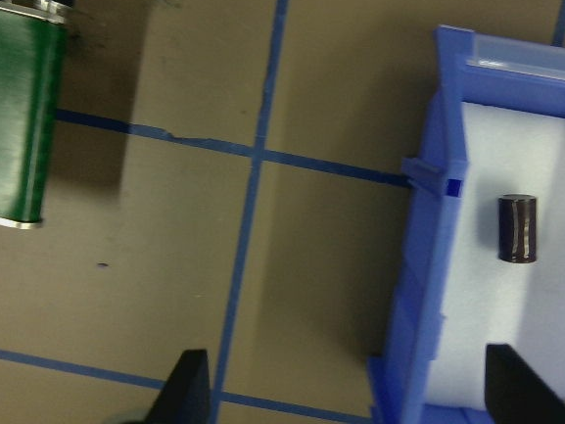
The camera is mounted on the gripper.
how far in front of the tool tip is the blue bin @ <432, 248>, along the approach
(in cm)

Roughly 13.6 centimetres.

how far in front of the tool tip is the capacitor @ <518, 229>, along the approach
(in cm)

Roughly 22.0 centimetres.

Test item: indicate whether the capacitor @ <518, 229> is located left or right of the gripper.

I'm going with right.

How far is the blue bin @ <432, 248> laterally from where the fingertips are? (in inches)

Close to 2.6 inches right.

